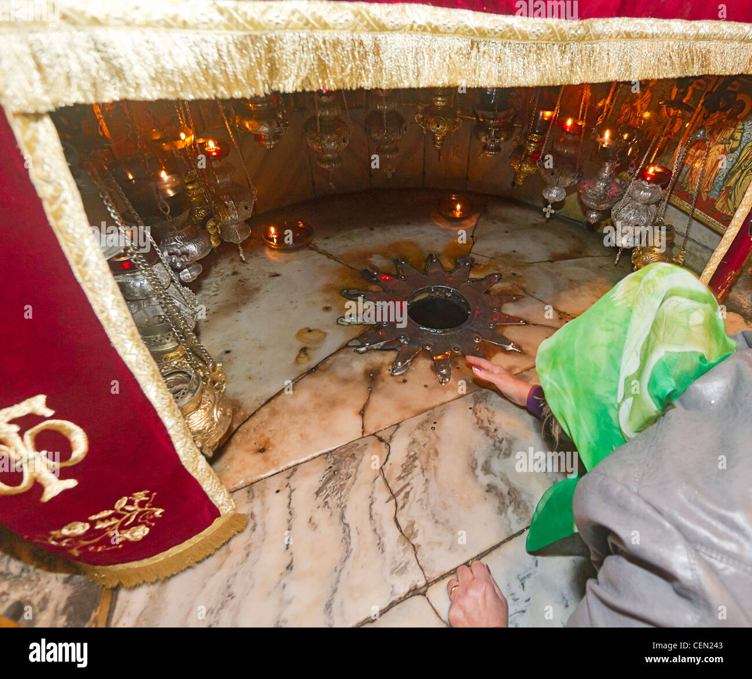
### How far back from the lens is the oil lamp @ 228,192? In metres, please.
1.258 metres

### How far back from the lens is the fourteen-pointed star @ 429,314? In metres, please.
1.340 metres

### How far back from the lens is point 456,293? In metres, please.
1.355 metres

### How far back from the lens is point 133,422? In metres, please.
0.671 metres

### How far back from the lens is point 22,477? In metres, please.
0.641 metres

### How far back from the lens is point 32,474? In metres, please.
0.643 metres

